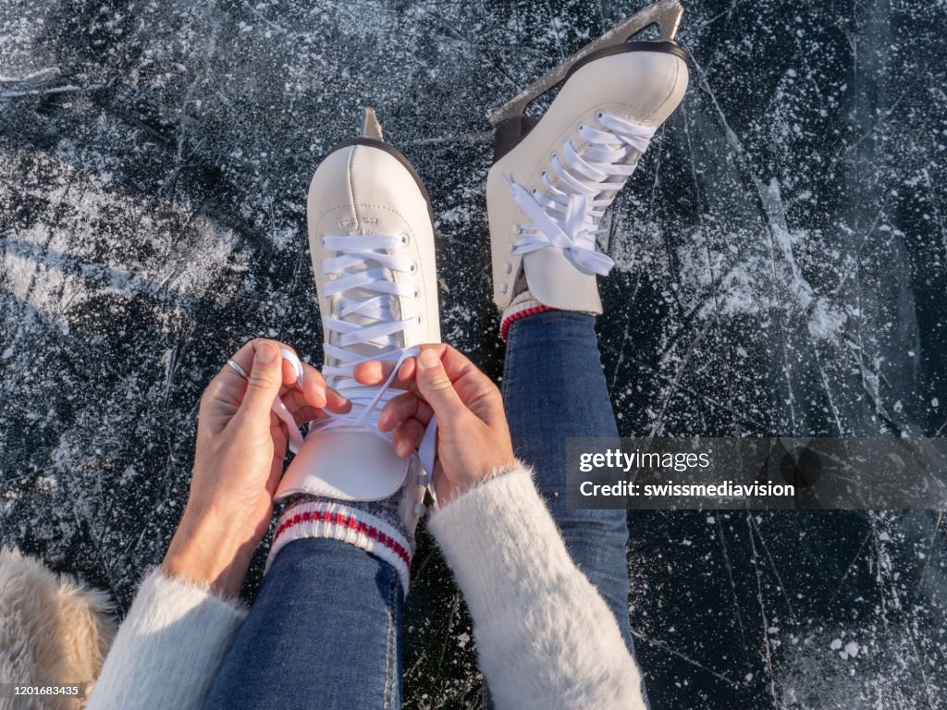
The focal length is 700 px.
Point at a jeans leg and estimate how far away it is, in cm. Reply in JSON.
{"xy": [557, 416], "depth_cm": 52.4}
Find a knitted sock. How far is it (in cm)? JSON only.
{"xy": [350, 528], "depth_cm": 44.1}
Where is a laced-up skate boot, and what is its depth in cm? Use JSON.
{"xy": [353, 332], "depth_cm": 54.4}
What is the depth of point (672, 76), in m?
0.544
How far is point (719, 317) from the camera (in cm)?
63.4
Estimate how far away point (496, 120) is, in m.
0.645
